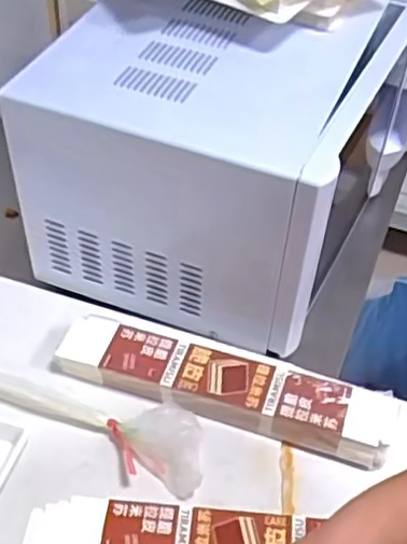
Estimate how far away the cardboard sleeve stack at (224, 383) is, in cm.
73.6
